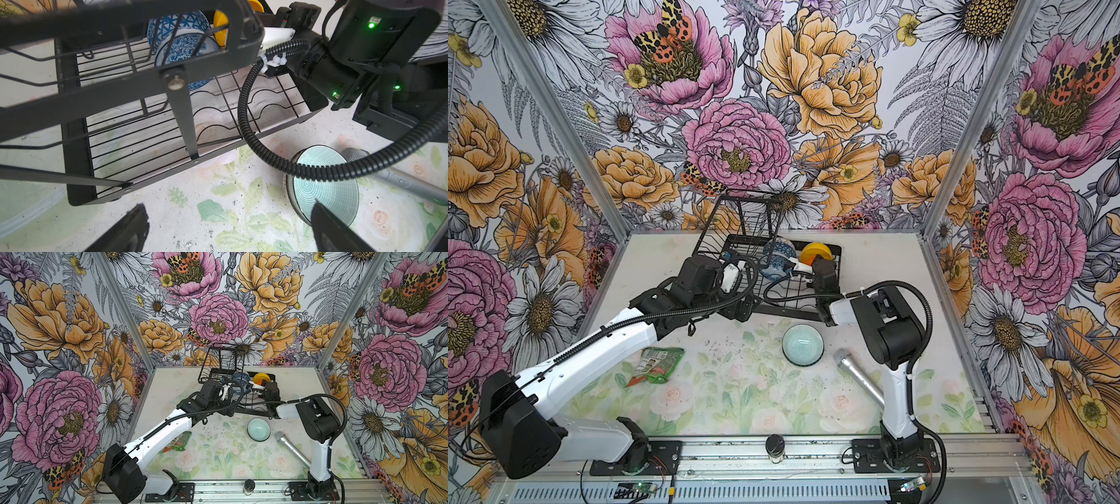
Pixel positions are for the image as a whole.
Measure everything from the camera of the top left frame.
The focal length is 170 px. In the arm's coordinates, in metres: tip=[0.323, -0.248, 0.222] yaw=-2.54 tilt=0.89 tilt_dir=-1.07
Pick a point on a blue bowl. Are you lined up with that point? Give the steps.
Blue bowl: at (189, 22)
Going straight down, the gripper lands at: (213, 205)
Gap right in the image: about -0.053 m
Gap up in the image: about 0.252 m
Image right, in the arm's axes = (cos(yaw), sin(yaw)) = (cos(-2.54), sin(-2.54)) = (-0.824, -0.566)
Image up, in the arm's axes = (-sin(yaw), cos(yaw)) = (0.566, -0.824)
Move = gap right * image right + gap up * image up = -0.053 * (-0.824, -0.566) + 0.252 * (0.566, -0.824) = (0.186, -0.178) m
Goal = tip + move = (0.323, -0.248) + (0.186, -0.178) = (0.509, -0.426) m
Length of the move = sqrt(0.186^2 + (-0.178)^2) = 0.257 m
Lined up (within 0.02 m)? 0.257 >= 0.02, so no
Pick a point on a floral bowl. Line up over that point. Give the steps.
Floral bowl: at (185, 50)
Going straight down, the gripper lands at: (213, 205)
Gap right in the image: about -0.064 m
Gap up in the image: about 0.251 m
Image right, in the arm's axes = (cos(yaw), sin(yaw)) = (cos(-2.54), sin(-2.54)) = (-0.824, -0.566)
Image up, in the arm's axes = (-sin(yaw), cos(yaw)) = (0.566, -0.824)
Move = gap right * image right + gap up * image up = -0.064 * (-0.824, -0.566) + 0.251 * (0.566, -0.824) = (0.195, -0.171) m
Goal = tip + move = (0.323, -0.248) + (0.195, -0.171) = (0.518, -0.419) m
Length of the move = sqrt(0.195^2 + (-0.171)^2) = 0.259 m
Lined up already (within 0.02 m)? 0.259 >= 0.02, so no
